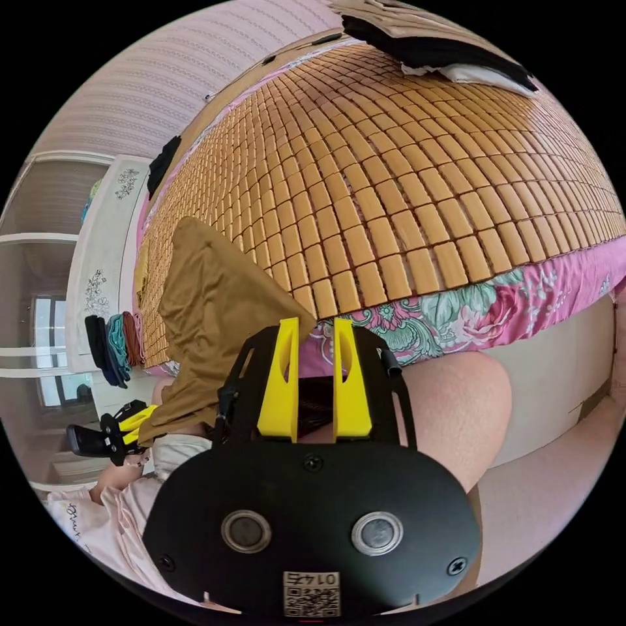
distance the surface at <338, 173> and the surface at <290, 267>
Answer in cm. 11.4
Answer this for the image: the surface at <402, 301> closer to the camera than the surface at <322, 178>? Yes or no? yes
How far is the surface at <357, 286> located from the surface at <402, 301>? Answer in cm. 4.0
